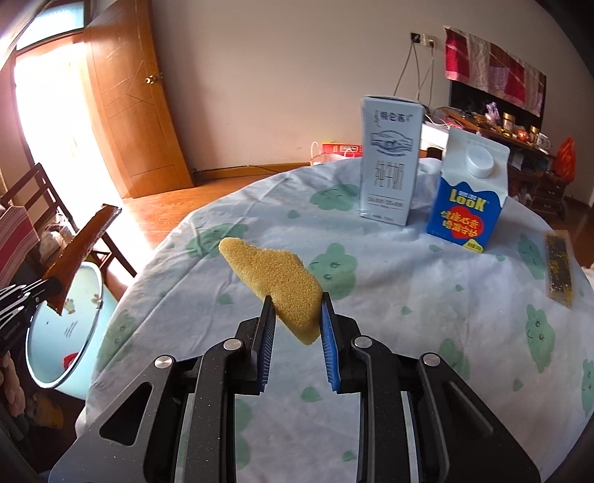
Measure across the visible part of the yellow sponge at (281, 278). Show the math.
Real size ≈ 3.1 cm
Endpoints: (260, 298), (300, 260)
Size in pixels = √((300 - 260)² + (298 - 260)²) = 55 px
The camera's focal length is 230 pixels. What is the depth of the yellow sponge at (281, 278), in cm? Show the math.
Depth = focal length · real size / size in pixels = 230 · 3.1 / 55 = 13.0 cm
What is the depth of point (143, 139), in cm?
140.5
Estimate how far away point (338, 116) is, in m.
1.330
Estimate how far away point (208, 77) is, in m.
1.194
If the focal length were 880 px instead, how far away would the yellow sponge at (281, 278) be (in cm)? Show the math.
Depth = focal length · real size / size in pixels = 880 · 3.1 / 55 = 49.6 cm
